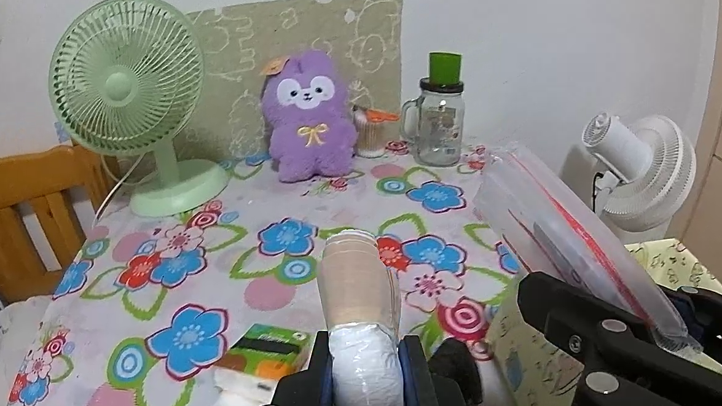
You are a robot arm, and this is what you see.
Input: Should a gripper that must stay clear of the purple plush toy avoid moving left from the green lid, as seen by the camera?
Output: Yes
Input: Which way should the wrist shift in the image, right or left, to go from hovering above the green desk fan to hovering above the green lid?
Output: Right
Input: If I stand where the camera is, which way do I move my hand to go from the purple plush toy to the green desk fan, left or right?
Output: Left
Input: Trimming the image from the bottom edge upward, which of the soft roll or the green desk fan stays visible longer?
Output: The green desk fan
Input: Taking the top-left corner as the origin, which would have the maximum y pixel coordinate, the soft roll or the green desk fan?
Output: The soft roll
